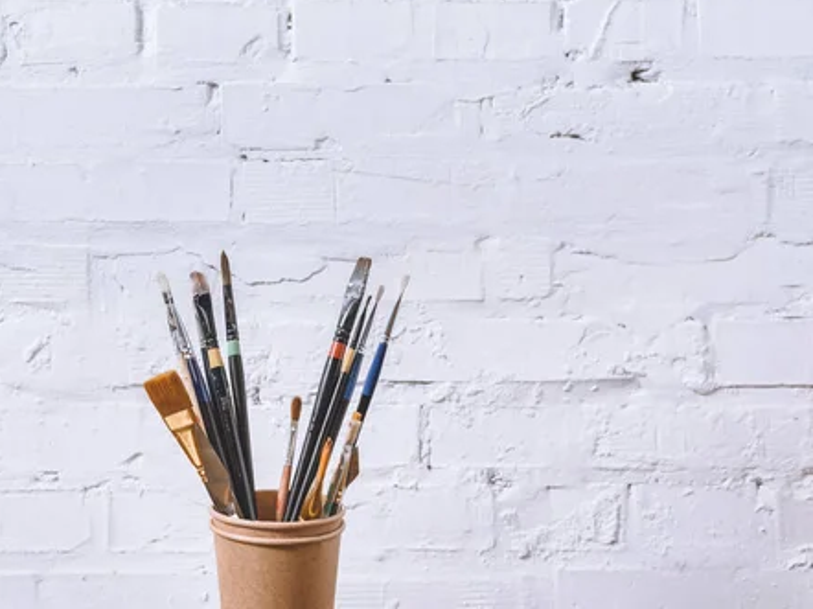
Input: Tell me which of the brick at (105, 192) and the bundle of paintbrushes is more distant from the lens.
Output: The brick.
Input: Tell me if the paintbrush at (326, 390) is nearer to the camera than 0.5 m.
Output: No.
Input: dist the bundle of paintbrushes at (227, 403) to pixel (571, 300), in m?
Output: 0.34 m.
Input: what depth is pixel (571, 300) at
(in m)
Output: 1.34 m.
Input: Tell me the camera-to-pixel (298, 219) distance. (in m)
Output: 1.34 m.
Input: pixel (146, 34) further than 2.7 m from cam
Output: No.
